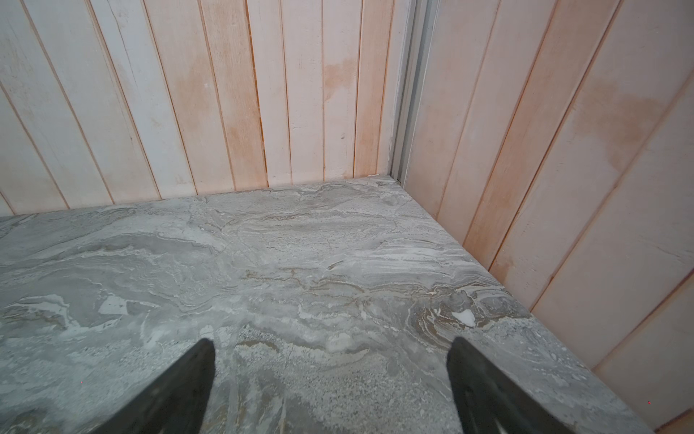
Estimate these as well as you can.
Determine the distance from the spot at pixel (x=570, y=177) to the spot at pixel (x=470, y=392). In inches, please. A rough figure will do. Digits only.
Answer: 11
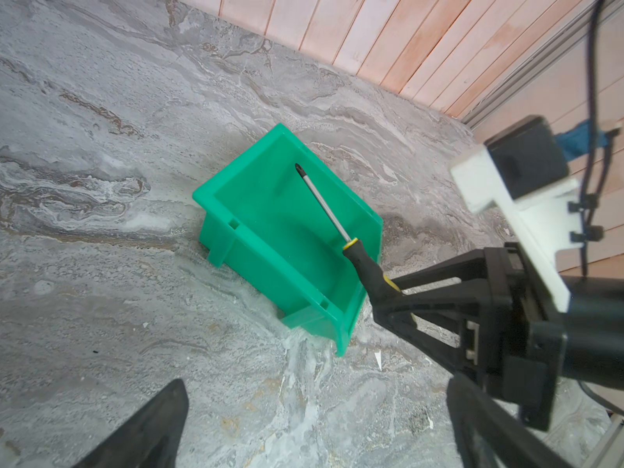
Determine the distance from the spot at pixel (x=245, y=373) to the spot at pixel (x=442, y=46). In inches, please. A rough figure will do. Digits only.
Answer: 26
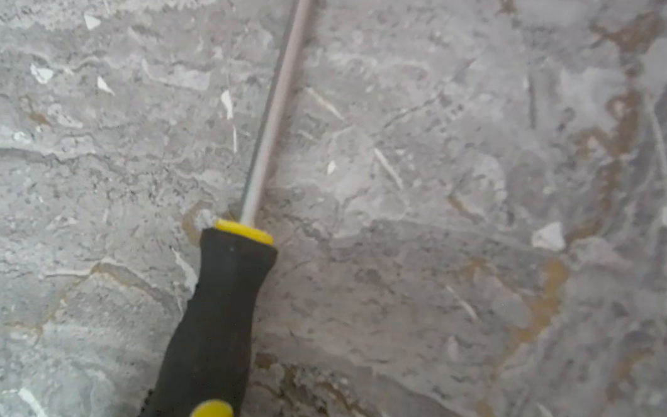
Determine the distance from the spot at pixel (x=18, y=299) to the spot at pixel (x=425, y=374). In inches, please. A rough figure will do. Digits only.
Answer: 4
